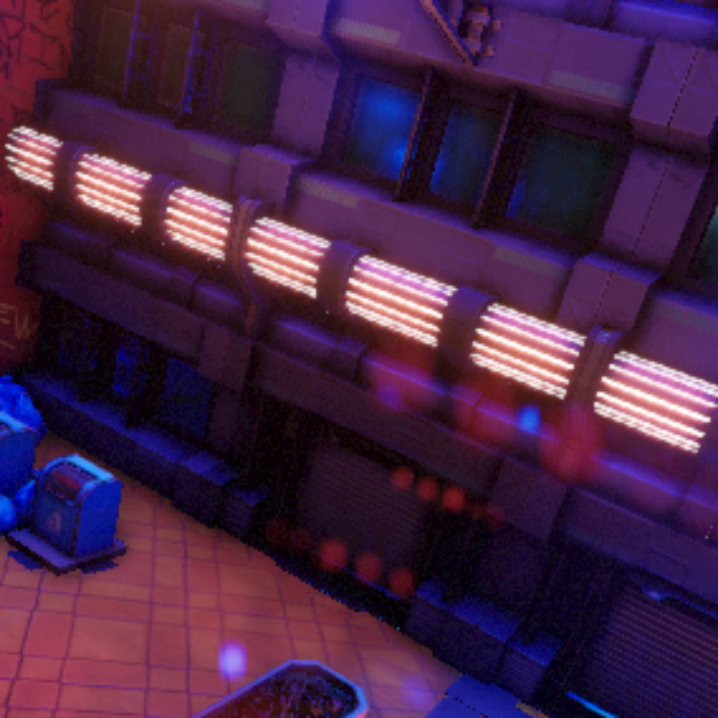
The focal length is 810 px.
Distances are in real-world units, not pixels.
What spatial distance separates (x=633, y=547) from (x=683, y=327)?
2.57 meters

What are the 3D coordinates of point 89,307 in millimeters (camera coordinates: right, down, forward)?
(-4334, -686, 13855)

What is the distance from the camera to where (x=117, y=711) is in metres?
7.95

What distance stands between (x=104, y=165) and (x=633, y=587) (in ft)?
31.3

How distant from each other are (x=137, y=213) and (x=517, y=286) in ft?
18.9

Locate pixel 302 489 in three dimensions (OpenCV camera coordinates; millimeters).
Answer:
(-862, 2092, 12465)

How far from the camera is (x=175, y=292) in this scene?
1309 centimetres

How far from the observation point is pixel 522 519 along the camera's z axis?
9796mm

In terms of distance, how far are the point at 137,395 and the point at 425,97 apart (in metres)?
6.66

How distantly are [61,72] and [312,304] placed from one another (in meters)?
5.83

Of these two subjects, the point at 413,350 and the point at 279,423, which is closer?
the point at 413,350

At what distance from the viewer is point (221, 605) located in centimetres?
1044

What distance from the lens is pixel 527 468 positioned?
9.75 metres

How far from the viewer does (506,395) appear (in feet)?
33.1

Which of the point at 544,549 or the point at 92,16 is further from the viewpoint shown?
the point at 92,16

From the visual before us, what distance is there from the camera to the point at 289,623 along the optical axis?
10435mm

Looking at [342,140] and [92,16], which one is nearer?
[342,140]

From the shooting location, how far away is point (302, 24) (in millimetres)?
11270

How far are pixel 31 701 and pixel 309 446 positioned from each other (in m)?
5.62

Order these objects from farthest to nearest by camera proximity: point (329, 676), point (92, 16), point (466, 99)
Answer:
point (92, 16), point (466, 99), point (329, 676)

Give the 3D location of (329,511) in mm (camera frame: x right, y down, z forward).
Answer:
(-427, 2403, 12207)

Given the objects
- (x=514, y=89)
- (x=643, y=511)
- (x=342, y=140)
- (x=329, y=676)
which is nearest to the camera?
(x=329, y=676)

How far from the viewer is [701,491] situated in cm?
907
